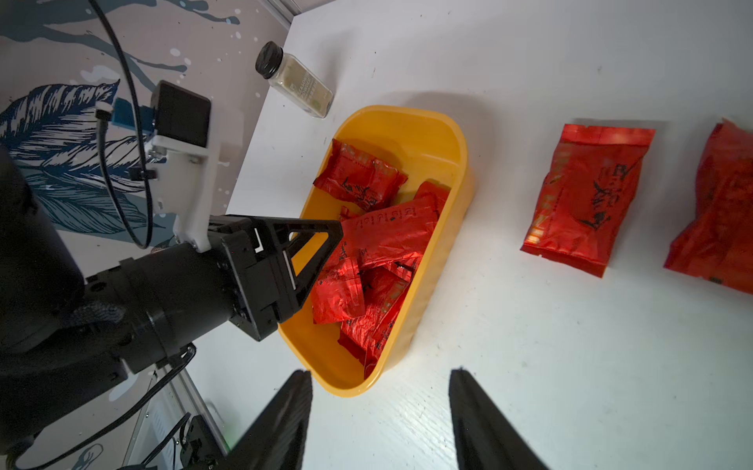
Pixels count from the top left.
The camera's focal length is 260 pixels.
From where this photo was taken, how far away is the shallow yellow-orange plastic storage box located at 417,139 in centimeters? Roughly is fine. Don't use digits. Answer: Twenty-seven centimetres.
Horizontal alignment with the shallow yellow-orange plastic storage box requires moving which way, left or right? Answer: Right.
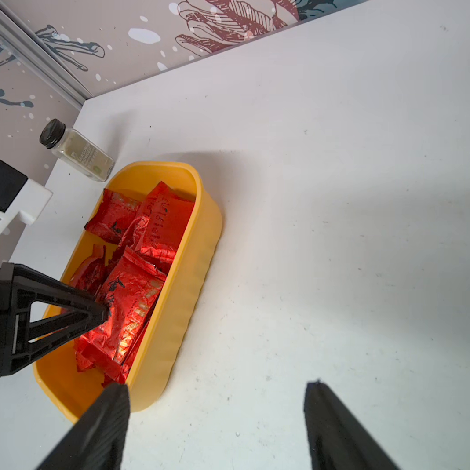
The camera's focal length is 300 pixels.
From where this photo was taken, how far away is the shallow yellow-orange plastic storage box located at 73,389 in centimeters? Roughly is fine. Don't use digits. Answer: Thirty centimetres.
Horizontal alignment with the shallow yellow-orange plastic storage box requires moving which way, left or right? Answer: Left.
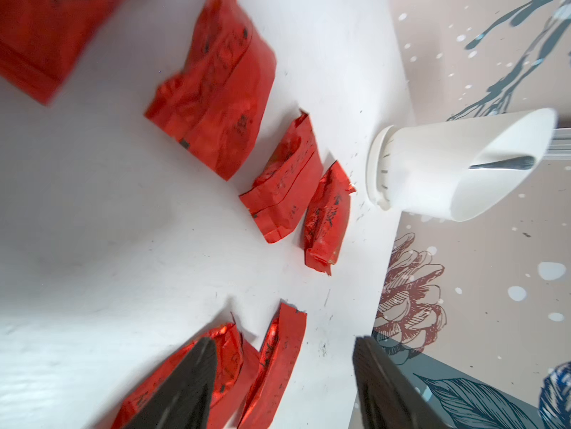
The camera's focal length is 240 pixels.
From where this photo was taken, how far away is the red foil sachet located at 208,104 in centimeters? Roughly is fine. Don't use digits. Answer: Twelve centimetres.
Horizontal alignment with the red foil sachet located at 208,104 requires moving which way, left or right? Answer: Left.
